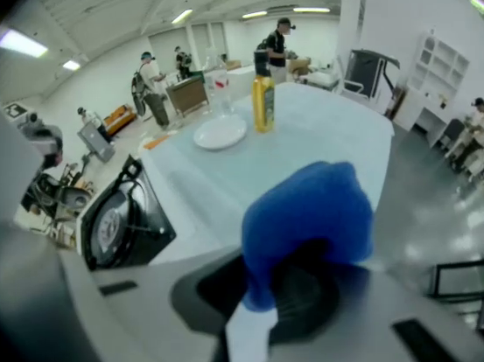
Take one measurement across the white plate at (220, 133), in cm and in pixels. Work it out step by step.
Real span ≈ 14.8 cm
Edges: (194, 141), (246, 124)
Span in pixels = sqrt((246 - 194)^2 + (141 - 124)^2) = 55 px
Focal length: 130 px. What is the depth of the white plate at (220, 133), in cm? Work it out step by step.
Depth = focal length * real span / span in pixels = 130 * 14.8 / 55 = 35.0 cm
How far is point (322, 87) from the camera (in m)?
1.484
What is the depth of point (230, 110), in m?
0.411
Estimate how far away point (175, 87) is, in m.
2.161
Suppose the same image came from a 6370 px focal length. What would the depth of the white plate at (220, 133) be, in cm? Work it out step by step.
Depth = focal length * real span / span in pixels = 6370 * 14.8 / 55 = 1714.1 cm
